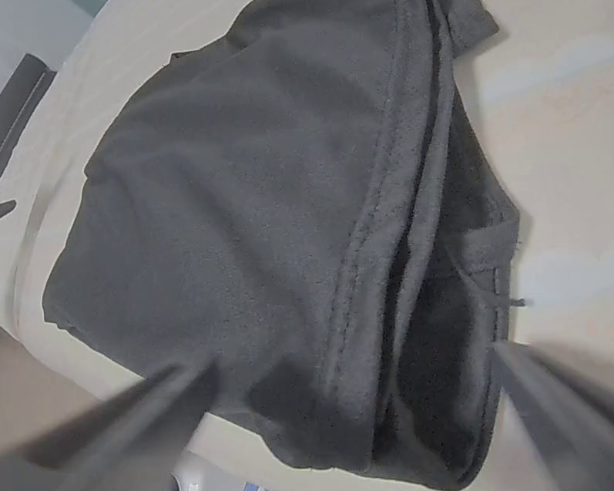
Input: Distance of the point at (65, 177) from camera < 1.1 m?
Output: Yep.
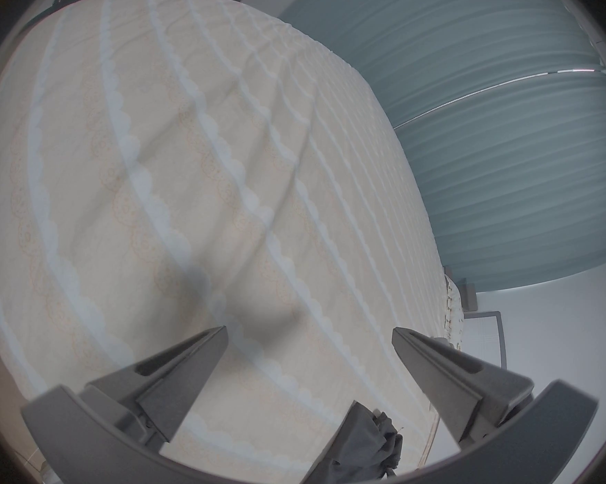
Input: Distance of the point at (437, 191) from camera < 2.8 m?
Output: Yep.
